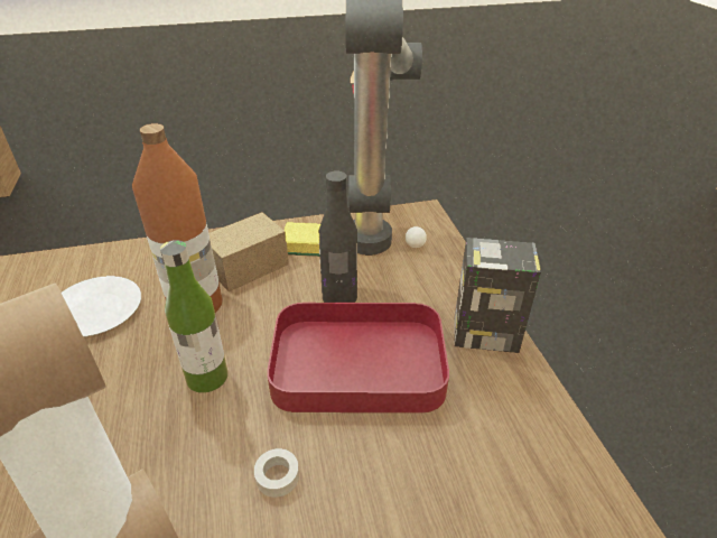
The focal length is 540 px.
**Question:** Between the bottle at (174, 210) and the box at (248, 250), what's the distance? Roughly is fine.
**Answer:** ~186 mm

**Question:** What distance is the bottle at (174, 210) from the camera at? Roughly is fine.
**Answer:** ~748 mm

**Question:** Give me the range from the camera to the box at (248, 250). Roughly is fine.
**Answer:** ~913 mm

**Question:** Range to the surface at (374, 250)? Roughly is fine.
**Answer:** ~1004 mm

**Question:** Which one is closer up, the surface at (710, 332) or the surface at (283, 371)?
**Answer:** the surface at (283, 371)

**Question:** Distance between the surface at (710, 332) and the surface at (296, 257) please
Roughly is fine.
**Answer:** ~1484 mm

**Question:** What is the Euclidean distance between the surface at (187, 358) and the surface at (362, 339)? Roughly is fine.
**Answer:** ~263 mm

